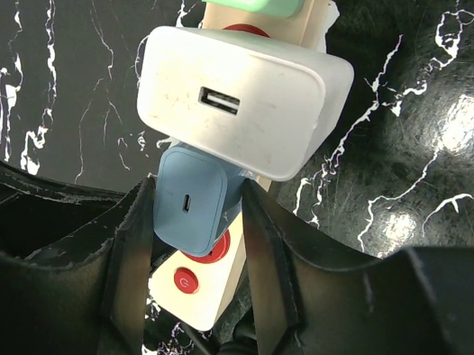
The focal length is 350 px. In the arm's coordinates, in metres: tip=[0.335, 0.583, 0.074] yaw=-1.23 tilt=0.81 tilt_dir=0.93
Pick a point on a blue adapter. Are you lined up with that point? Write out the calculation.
Blue adapter: pixel (195, 203)
Spot straight below the gripper: (198, 188)
Error right in the image ≈ 0.009 m
Error up in the image ≈ 0.000 m
Image right, in the arm's axes = (cos(yaw), sin(yaw)) = (cos(-1.23), sin(-1.23)) = (0.334, -0.942)
Image up, in the arm's axes = (-sin(yaw), cos(yaw)) = (0.942, 0.334)
Move = error right * image right + error up * image up = 0.009 * (0.334, -0.942) + 0.000 * (0.942, 0.334) = (0.003, -0.008) m
Target = tip + move = (0.335, 0.583) + (0.003, -0.008) = (0.338, 0.575) m
Length of the move = sqrt(0.003^2 + (-0.008)^2) = 0.009 m
Lined up (within 0.02 m)? 0.009 < 0.02, so yes
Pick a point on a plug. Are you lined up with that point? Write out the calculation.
Plug: pixel (244, 103)
Spot straight below the gripper: (198, 188)
Error right in the image ≈ 0.036 m
Error up in the image ≈ 0.040 m
Image right, in the arm's axes = (cos(yaw), sin(yaw)) = (cos(-1.23), sin(-1.23)) = (0.334, -0.942)
Image up, in the arm's axes = (-sin(yaw), cos(yaw)) = (0.942, 0.334)
Move = error right * image right + error up * image up = 0.036 * (0.334, -0.942) + 0.040 * (0.942, 0.334) = (0.050, -0.021) m
Target = tip + move = (0.335, 0.583) + (0.050, -0.021) = (0.385, 0.562) m
Length of the move = sqrt(0.050^2 + (-0.021)^2) = 0.054 m
Lined up (within 0.02 m)? 0.054 >= 0.02, so no
